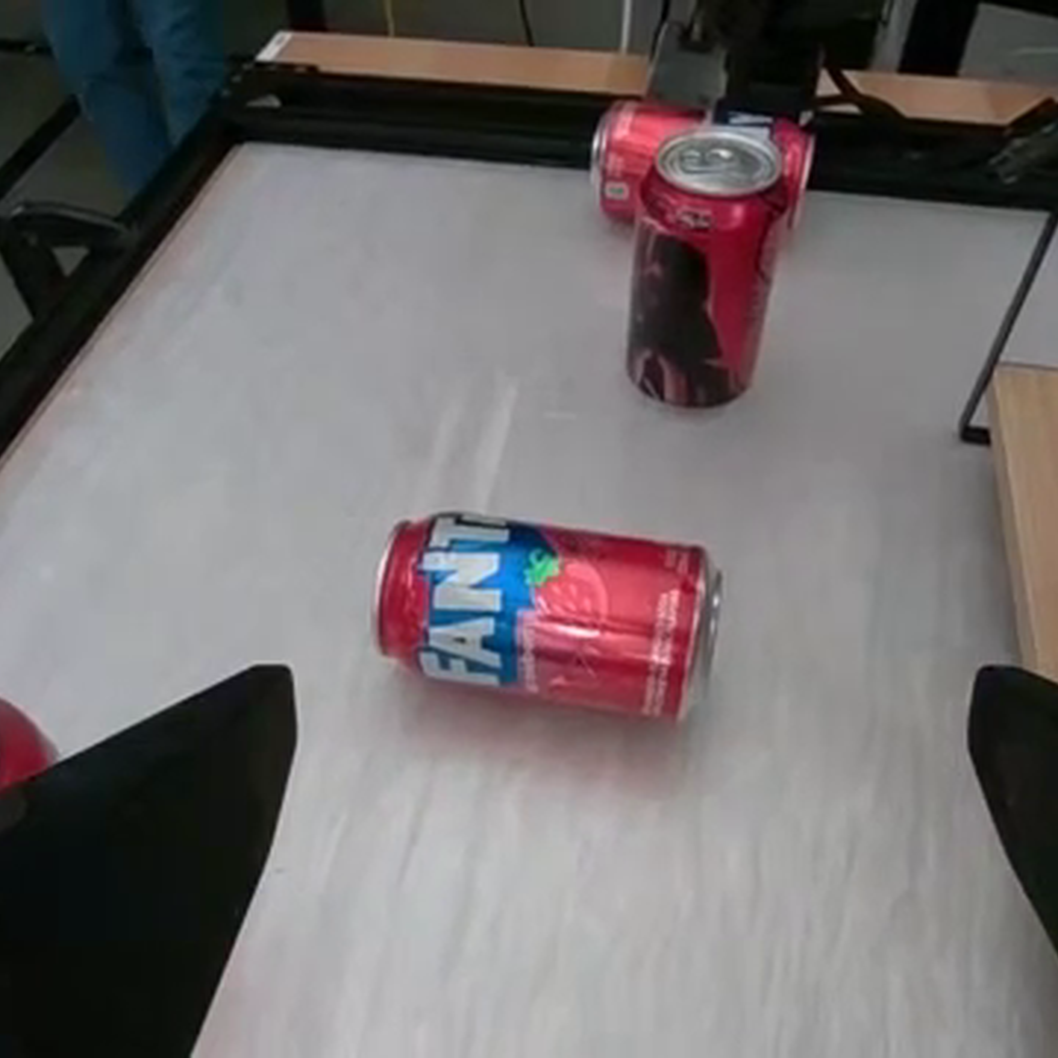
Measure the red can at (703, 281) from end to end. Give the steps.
Physical size ≈ 12.6 cm
Opposite edges: (691, 407), (719, 129)
Size in the image = √((719 − 691)² + (407 − 129)²) = 279 px
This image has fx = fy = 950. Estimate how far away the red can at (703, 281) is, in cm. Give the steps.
Depth = focal length × physical size ÷ size in the image = 950 × 12.6 ÷ 279 = 42.9 cm
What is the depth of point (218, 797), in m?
0.087
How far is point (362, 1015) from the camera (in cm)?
30.8
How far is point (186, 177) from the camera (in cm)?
60.3
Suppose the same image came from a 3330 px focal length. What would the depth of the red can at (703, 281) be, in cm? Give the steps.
Depth = focal length × physical size ÷ size in the image = 3330 × 12.6 ÷ 279 = 150.4 cm
